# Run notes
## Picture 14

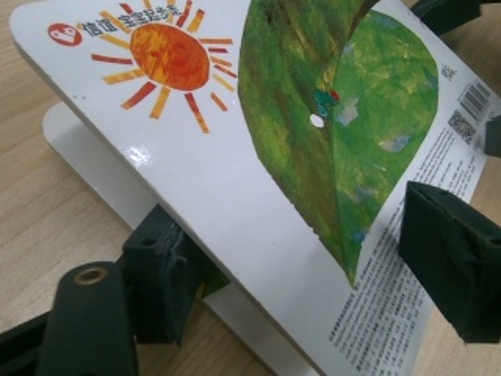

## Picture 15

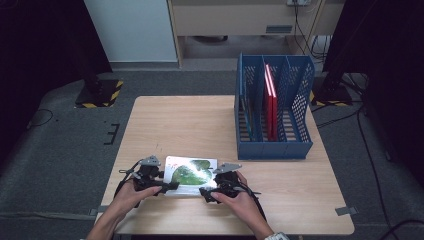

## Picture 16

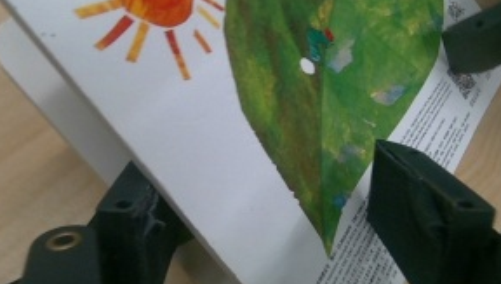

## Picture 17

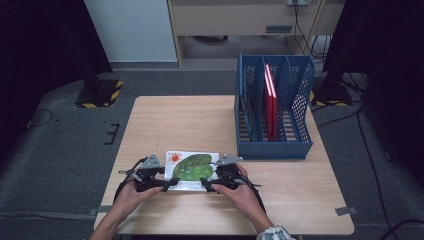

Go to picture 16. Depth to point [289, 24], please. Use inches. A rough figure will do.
5 inches.
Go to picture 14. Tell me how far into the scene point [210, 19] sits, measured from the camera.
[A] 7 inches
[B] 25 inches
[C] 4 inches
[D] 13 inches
C
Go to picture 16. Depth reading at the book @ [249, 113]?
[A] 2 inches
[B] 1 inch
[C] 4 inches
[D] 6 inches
C
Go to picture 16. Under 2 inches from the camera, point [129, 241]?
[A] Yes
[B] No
B
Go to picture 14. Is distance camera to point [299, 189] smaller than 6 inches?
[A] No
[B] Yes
B
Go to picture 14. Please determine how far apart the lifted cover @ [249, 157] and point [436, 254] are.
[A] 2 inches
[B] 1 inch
A
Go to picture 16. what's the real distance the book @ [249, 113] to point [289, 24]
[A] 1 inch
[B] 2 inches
B
